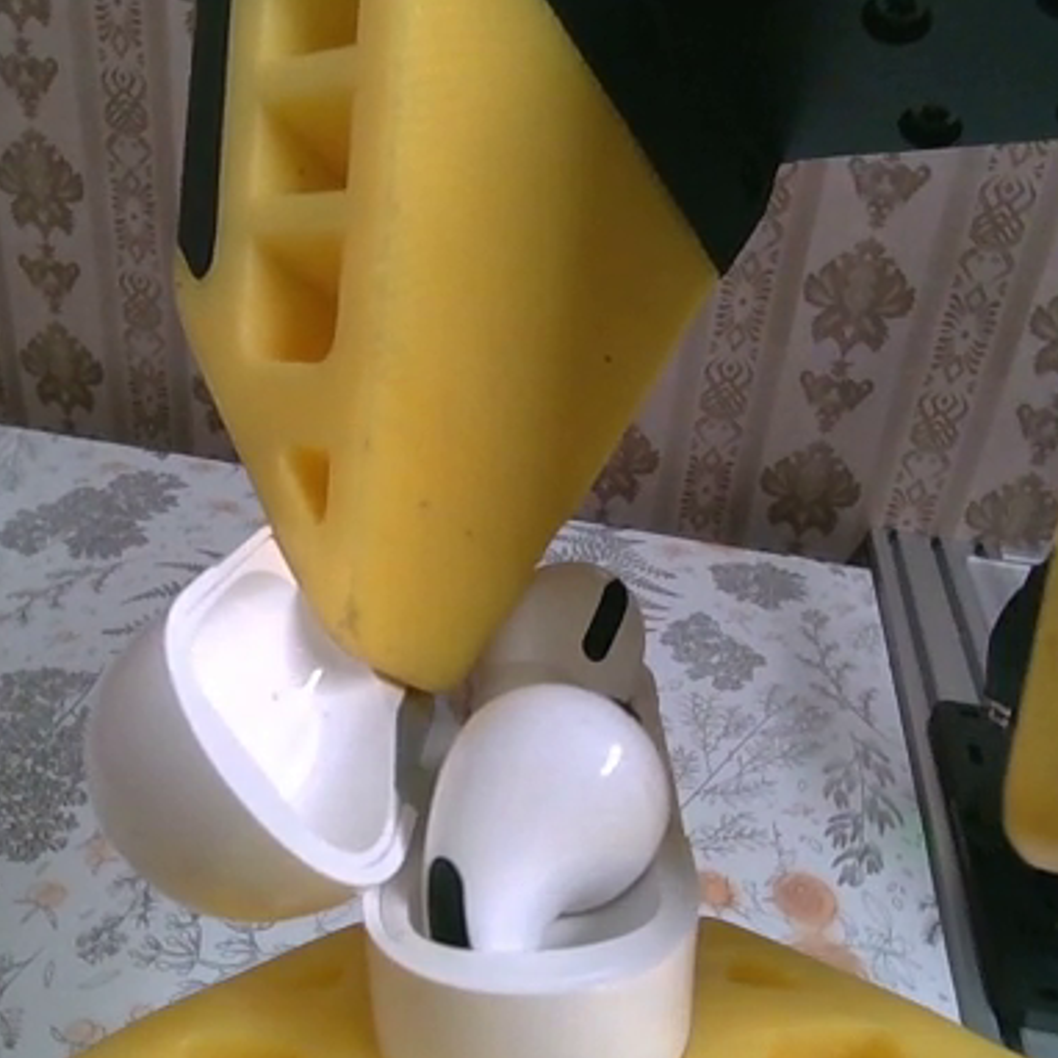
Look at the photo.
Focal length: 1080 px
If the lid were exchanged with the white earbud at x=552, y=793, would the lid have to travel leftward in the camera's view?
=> no
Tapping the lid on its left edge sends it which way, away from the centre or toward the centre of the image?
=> toward the centre
